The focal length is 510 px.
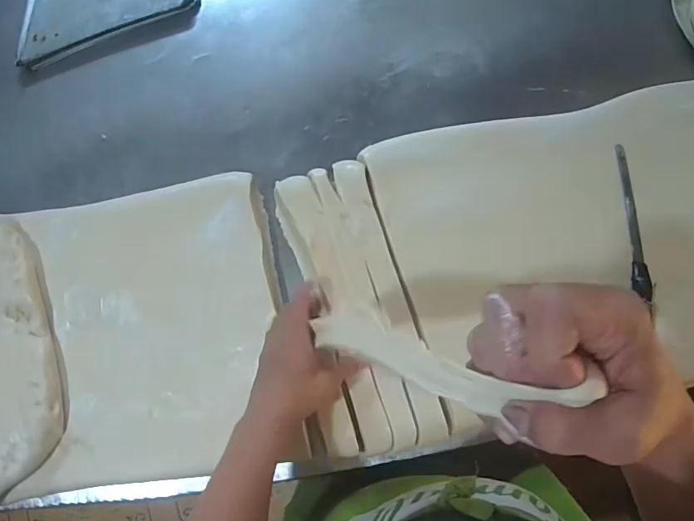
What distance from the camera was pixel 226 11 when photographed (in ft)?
2.423

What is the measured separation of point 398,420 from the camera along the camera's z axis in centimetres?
56.1

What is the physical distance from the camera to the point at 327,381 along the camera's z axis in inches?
21.20

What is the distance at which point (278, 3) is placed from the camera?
0.729m

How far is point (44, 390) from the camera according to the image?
1.846 ft

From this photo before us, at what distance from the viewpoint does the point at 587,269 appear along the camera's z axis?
586 mm

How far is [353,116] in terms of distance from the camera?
68.7cm

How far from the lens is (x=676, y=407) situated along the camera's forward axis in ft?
0.700
